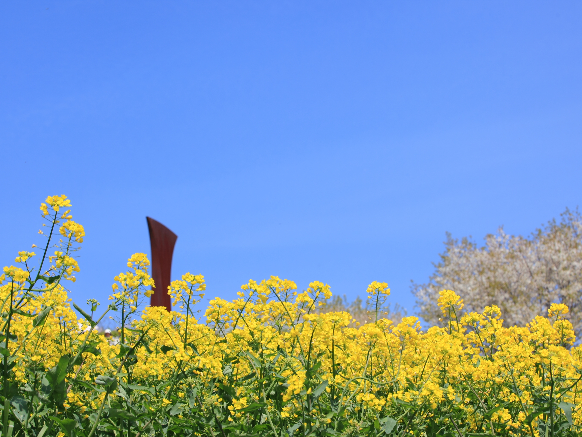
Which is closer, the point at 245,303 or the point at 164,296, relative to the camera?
the point at 245,303

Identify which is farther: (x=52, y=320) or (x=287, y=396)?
(x=52, y=320)

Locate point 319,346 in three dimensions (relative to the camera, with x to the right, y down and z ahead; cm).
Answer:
(16, 71, 292)

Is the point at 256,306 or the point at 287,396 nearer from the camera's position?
the point at 287,396

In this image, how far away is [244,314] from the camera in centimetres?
358

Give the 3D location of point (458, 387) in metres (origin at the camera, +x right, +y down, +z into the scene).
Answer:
(1.08, 1.09, 3.40)

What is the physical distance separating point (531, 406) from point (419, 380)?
73 cm

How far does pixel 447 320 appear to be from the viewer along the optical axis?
183 inches

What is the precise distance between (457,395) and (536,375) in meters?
0.67

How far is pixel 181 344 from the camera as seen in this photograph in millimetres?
2924

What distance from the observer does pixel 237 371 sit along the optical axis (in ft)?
9.92

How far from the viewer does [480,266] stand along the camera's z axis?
70.3ft

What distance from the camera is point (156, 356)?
3326mm

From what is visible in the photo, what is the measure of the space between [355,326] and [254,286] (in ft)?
2.79

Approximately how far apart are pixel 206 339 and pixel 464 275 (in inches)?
782

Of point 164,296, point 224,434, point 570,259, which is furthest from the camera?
point 570,259

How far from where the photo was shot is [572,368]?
3856mm

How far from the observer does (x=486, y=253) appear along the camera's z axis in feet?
70.0

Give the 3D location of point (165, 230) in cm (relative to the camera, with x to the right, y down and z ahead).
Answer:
(-327, 31, 1379)

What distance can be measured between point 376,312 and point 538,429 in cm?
115

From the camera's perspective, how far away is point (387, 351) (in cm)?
338

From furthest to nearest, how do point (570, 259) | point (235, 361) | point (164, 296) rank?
point (570, 259), point (164, 296), point (235, 361)

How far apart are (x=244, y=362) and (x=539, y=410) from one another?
1.65 meters
